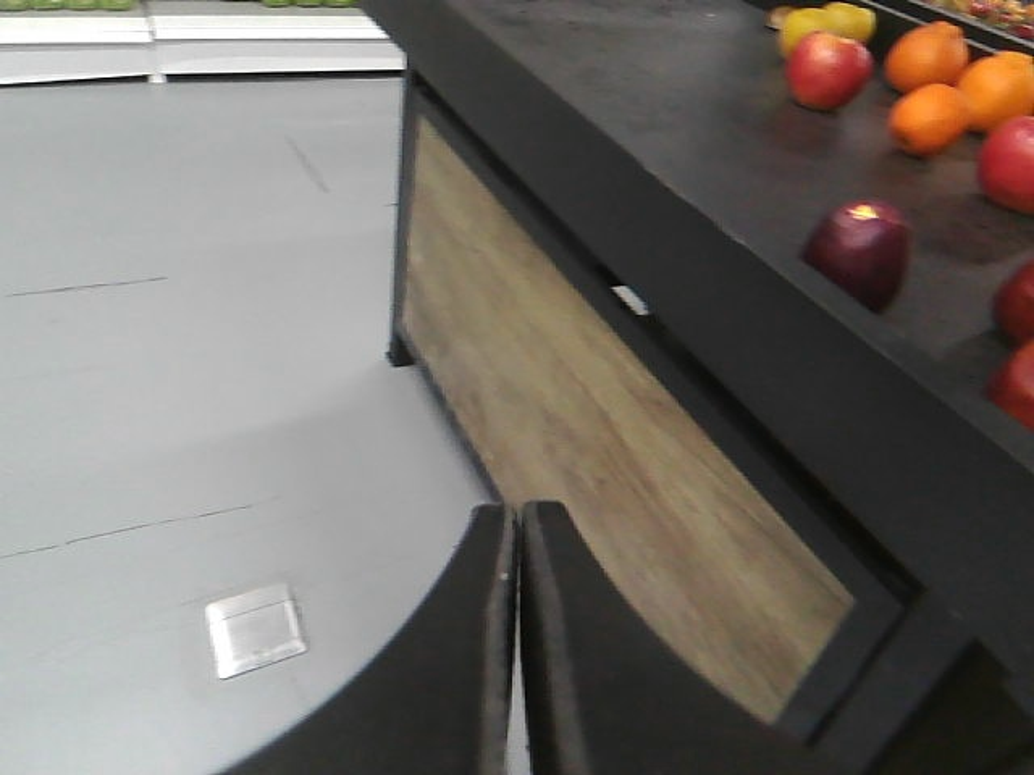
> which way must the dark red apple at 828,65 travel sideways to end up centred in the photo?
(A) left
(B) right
(A) left
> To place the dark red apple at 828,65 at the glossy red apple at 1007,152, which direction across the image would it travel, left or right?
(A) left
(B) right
(B) right
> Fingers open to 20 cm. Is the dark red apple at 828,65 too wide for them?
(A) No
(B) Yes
(A) No
